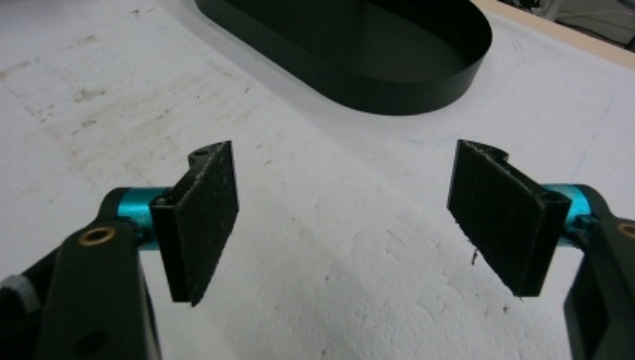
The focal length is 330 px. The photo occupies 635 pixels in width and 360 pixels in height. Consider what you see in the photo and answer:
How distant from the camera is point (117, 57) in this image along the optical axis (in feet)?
0.856

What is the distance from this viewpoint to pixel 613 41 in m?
1.472

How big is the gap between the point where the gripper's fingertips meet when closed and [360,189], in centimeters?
8.3

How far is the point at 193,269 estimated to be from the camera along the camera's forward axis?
0.078 meters

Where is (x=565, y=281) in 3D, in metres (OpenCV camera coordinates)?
(0.127, 0.052, 0.165)

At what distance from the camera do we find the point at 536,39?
296 millimetres

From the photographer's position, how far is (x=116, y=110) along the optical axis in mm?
226

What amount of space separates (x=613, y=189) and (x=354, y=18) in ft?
0.785

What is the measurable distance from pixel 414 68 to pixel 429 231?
14.6 cm

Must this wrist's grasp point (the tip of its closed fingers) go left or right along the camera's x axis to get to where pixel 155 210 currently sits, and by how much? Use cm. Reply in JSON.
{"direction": "left", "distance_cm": 4.4}

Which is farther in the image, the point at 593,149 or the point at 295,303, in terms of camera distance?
the point at 593,149

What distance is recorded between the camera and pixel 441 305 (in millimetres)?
156

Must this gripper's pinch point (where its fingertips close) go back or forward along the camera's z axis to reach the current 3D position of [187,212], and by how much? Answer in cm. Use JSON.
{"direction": "back", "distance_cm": 3.6}

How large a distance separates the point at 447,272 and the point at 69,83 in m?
0.288

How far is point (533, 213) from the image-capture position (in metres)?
0.076

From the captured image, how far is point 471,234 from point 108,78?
269mm

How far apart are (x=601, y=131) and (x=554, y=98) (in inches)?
1.53

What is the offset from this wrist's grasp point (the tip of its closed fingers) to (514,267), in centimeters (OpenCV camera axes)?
(4.2, 1.6, -2.9)

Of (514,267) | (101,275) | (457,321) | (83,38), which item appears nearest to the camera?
(101,275)

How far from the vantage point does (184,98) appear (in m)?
0.235

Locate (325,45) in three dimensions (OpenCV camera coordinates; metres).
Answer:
(0.007, -0.114, 0.277)

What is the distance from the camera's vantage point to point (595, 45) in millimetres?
316

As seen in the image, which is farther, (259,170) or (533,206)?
(259,170)

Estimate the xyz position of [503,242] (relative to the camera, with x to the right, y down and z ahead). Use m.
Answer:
(0.050, 0.017, 0.087)

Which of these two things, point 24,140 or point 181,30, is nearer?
point 24,140

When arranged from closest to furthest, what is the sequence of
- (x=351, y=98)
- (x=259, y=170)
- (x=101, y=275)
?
(x=101, y=275) < (x=259, y=170) < (x=351, y=98)

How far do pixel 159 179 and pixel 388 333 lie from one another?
0.498ft
